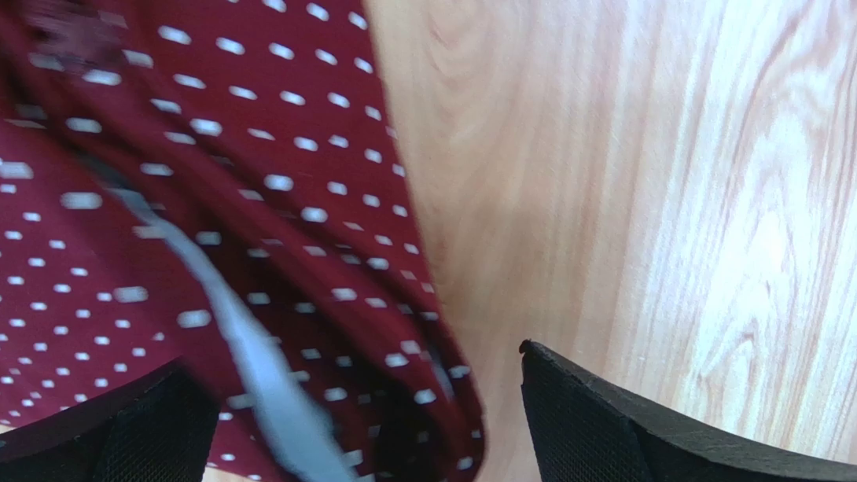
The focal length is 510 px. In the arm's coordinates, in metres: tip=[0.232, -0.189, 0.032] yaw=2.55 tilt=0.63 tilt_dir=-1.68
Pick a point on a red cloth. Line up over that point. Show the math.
Red cloth: at (35, 301)
Spot straight below the gripper: (402, 317)
Offset right in the image ≈ -0.151 m
Offset up in the image ≈ -0.007 m (measured parallel to the ground, though from here the point appears above the landing spot)
Image right, in the arm's axes = (cos(yaw), sin(yaw)) = (cos(2.55), sin(2.55)) = (-0.830, 0.558)
Image up, in the arm's axes = (-sin(yaw), cos(yaw)) = (-0.558, -0.830)
Move = offset right × image right + offset up × image up = -0.151 × (-0.830, 0.558) + (-0.007) × (-0.558, -0.830) = (0.129, -0.078) m
Goal = tip + move = (0.232, -0.189) + (0.129, -0.078) = (0.361, -0.267) m
Distance to move = √(0.129² + (-0.078)²) = 0.151 m
Lined up already (within 0.02 m)? 0.151 ≥ 0.02, so no
